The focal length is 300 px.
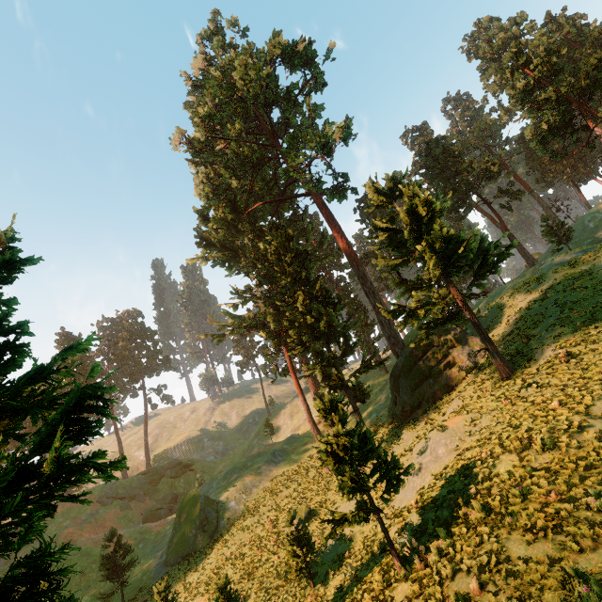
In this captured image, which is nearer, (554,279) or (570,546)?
(570,546)

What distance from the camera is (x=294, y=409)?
208ft

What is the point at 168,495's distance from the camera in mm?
48125

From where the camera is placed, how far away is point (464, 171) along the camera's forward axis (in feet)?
130

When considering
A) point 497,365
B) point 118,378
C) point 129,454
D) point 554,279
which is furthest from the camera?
point 129,454

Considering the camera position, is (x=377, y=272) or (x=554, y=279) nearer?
(x=554, y=279)

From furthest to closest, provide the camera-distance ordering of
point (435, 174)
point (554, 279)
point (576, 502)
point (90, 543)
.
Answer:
point (435, 174) > point (90, 543) > point (554, 279) > point (576, 502)

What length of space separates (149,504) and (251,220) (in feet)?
156

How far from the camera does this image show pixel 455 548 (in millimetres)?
8859

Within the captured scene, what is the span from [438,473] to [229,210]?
3645cm

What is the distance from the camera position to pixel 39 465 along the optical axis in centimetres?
323

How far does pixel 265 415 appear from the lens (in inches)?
2751

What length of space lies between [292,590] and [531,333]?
72.4 feet

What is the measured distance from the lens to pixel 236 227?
147 ft

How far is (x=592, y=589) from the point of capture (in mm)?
5398

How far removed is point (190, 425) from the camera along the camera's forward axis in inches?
3068

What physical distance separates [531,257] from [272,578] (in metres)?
52.5

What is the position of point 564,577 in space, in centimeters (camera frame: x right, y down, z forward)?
(508, 532, 580)

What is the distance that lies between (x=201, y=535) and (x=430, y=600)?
2727 centimetres

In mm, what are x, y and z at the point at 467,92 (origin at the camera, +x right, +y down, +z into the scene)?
(38989, -48929, 70688)

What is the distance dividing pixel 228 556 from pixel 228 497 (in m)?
8.94

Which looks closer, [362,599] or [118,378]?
[362,599]

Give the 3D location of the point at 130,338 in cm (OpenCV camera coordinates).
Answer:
(-3836, 835, 6762)
